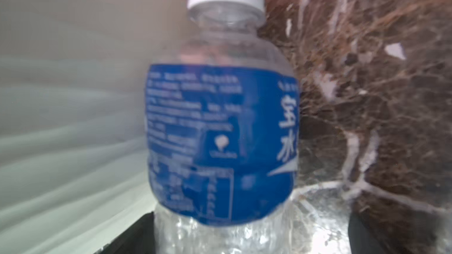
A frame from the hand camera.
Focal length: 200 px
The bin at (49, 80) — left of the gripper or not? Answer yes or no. yes
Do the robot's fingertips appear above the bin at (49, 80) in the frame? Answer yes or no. no
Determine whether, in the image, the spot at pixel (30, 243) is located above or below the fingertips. below
